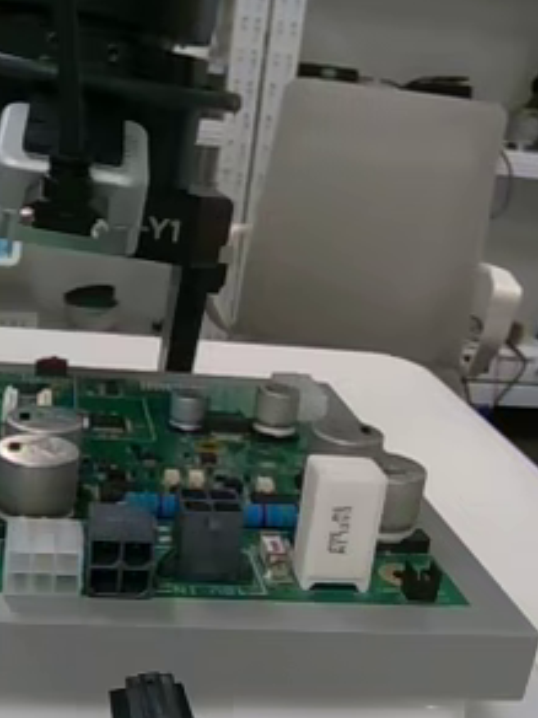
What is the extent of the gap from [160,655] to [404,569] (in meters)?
0.054

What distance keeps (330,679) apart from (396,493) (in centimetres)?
4.6

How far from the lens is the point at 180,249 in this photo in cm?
31.9

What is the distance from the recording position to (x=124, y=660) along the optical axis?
0.535 ft

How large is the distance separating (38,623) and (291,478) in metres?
0.096

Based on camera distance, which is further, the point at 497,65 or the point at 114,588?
the point at 497,65

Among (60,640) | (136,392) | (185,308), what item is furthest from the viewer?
(185,308)

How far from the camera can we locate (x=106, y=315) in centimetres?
270.4

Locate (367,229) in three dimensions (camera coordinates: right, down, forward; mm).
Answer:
(181, -236, 1883)

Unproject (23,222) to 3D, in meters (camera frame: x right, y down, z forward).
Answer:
(-0.062, -0.034, 0.244)

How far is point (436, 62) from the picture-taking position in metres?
3.039

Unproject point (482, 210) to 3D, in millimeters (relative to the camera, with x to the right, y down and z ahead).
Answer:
(399, -273, 1912)

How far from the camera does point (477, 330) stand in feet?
6.066

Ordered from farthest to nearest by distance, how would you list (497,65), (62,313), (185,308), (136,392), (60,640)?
(497,65) → (62,313) → (185,308) → (136,392) → (60,640)

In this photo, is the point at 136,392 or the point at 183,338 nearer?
the point at 136,392

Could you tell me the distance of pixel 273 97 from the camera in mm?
2525

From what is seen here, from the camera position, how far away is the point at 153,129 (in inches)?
12.13

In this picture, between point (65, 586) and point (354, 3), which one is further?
point (354, 3)

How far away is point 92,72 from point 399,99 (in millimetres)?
1721

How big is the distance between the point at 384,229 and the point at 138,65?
1.600 meters

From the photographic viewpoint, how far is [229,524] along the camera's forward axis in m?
0.180

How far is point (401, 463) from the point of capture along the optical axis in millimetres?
214

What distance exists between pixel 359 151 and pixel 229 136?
71.3cm
